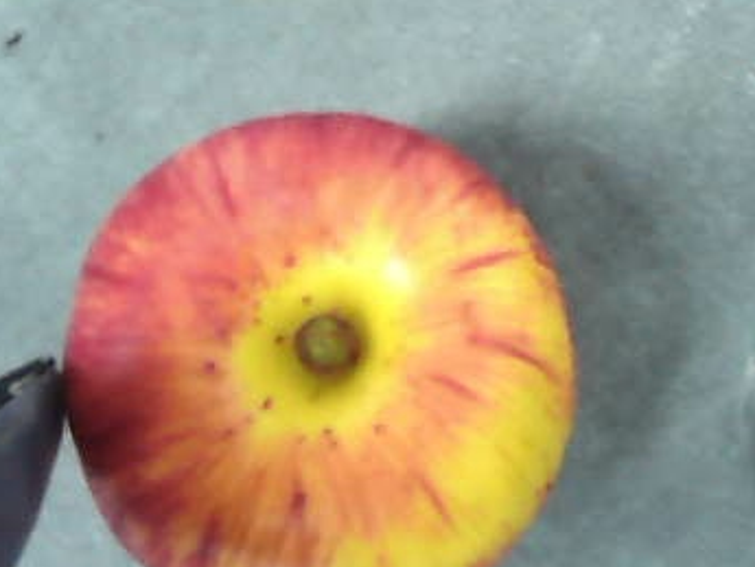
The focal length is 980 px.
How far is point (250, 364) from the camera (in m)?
0.116
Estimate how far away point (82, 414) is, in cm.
11.9
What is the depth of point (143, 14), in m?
0.192
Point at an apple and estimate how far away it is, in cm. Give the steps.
Location: (322, 395)
Edge pixels: (66, 372), (572, 372)
Span in pixels = 572 − 66 = 506 px
Real span ≈ 6.1 cm
Depth = focal length × real span / span in pixels = 980 × 6.1 / 506 = 11.8 cm
